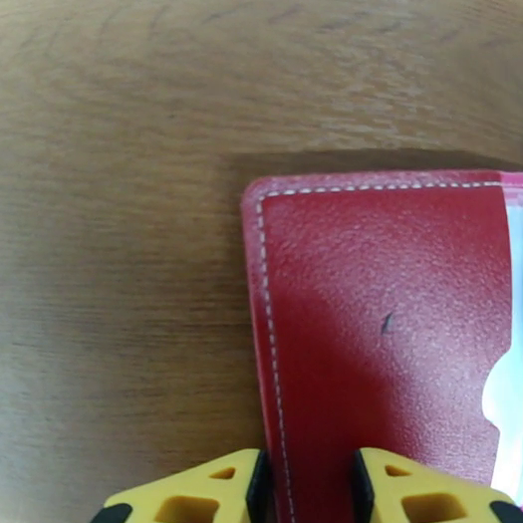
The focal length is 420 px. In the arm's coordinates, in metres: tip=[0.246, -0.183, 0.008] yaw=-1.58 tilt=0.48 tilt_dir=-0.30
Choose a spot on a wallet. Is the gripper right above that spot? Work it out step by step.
Wallet: at (518, 332)
Going straight down, the gripper lands at: (328, 458)
Error right in the image: about 0.046 m
Error up in the image: about 0.029 m
Image right, in the arm's axes = (cos(yaw), sin(yaw)) = (cos(-1.58), sin(-1.58)) = (-0.009, -1.000)
Image up, in the arm's axes = (-sin(yaw), cos(yaw)) = (1.000, -0.009)
Move = error right * image right + error up * image up = 0.046 * (-0.009, -1.000) + 0.029 * (1.000, -0.009) = (0.029, -0.046) m
Target = tip + move = (0.246, -0.183) + (0.029, -0.046) = (0.275, -0.229) m
Length of the move = sqrt(0.029^2 + (-0.046)^2) = 0.054 m
Lined up (within 0.02 m)? 0.054 >= 0.02, so no
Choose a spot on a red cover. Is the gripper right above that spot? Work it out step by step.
Red cover: at (380, 273)
Going straight down, the gripper lands at: (328, 458)
Error right in the image: about 0.010 m
Error up in the image: about 0.044 m
Image right, in the arm's axes = (cos(yaw), sin(yaw)) = (cos(-1.58), sin(-1.58)) = (-0.009, -1.000)
Image up, in the arm's axes = (-sin(yaw), cos(yaw)) = (1.000, -0.009)
Move = error right * image right + error up * image up = 0.010 * (-0.009, -1.000) + 0.044 * (1.000, -0.009) = (0.044, -0.010) m
Target = tip + move = (0.246, -0.183) + (0.044, -0.010) = (0.290, -0.193) m
Length of the move = sqrt(0.044^2 + (-0.010)^2) = 0.045 m
Lined up (within 0.02 m)? 0.045 >= 0.02, so no
